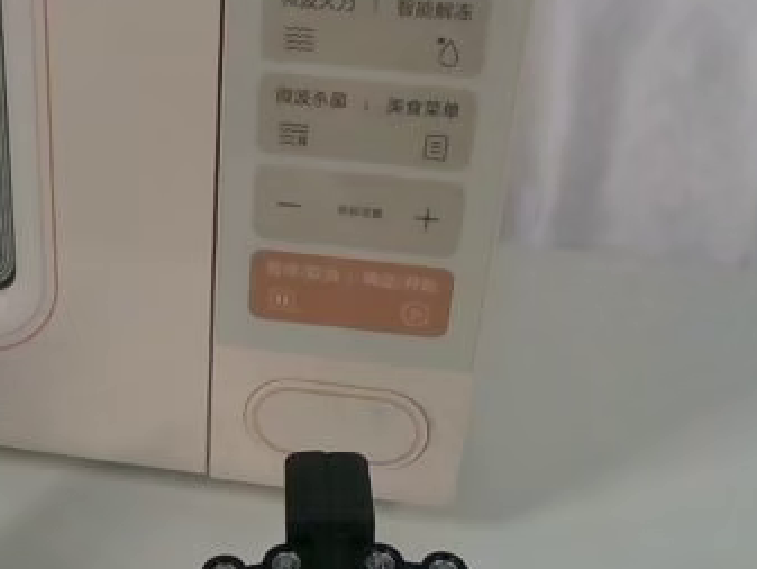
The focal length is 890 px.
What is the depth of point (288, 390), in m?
0.27
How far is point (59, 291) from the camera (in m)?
0.27
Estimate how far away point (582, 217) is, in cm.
54.9
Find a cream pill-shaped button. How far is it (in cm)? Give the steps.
Pixel: (295, 417)
Endpoints: (245, 409), (427, 435)
Span in pixels = √((427 - 245)² + (435 - 409)²) = 184 px
Physical span ≈ 5.7 cm
Depth = focal length · physical span / span in pixels = 890 · 5.7 / 184 = 27.6 cm
